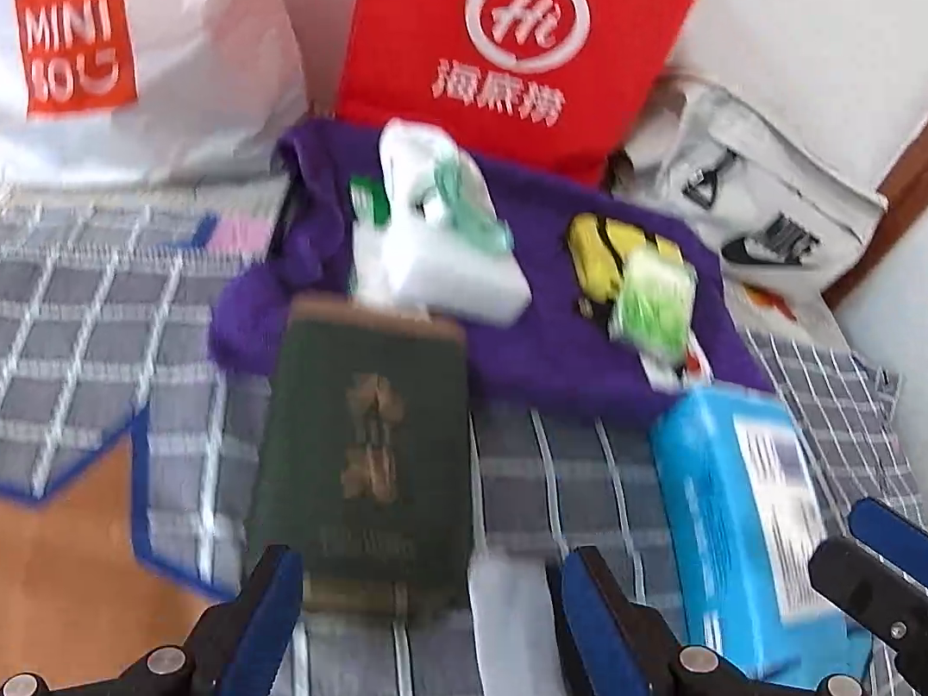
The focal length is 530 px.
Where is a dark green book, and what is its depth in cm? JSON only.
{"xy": [366, 460], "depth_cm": 18.5}
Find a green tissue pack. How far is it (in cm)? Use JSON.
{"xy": [655, 301], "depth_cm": 32.7}
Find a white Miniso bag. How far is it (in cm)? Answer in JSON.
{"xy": [98, 38], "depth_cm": 18.5}
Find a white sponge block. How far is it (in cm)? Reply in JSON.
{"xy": [452, 271], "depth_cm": 27.9}
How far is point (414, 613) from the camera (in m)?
0.219
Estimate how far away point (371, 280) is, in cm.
28.5
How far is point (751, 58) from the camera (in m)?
0.383
